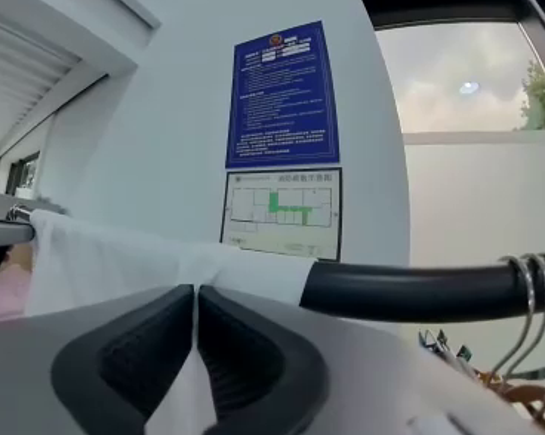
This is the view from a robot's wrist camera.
point (345, 22) depth estimate: 52.0 centimeters
camera-to-point (311, 184) distance: 53.4 centimeters
point (129, 138) depth value: 78.8 centimeters
further back: point (206, 114) or point (314, 230): point (206, 114)
